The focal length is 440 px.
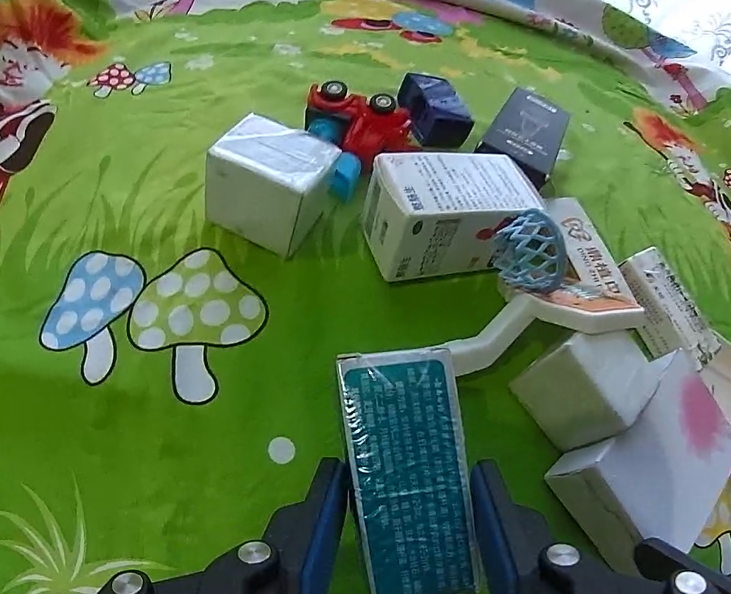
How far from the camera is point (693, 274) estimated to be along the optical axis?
0.821ft

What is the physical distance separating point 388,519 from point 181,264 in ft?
0.449

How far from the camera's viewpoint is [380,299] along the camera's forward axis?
187mm

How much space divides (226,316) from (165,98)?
0.167m

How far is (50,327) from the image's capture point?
153 millimetres

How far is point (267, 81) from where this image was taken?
25.7cm

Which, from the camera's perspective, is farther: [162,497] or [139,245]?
[139,245]

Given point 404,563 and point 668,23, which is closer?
point 404,563

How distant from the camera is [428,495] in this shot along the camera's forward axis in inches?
3.97

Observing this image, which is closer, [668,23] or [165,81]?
[165,81]

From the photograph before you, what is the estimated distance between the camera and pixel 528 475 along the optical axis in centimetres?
15.9

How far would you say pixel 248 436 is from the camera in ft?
0.486

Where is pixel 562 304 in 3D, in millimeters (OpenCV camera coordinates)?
(73, 1, 152)

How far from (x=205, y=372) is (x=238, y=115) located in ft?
0.514

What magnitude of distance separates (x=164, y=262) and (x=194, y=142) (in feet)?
0.266

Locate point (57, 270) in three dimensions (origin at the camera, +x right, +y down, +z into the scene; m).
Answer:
(-0.144, -0.017, 0.168)

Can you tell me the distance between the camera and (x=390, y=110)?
0.205 metres
